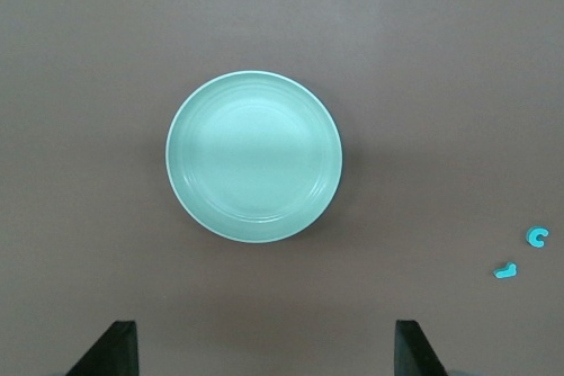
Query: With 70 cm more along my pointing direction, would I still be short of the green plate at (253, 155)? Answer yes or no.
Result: no
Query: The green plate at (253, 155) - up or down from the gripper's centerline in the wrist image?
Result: up
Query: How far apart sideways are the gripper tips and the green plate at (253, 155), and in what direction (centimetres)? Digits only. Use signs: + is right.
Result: -4
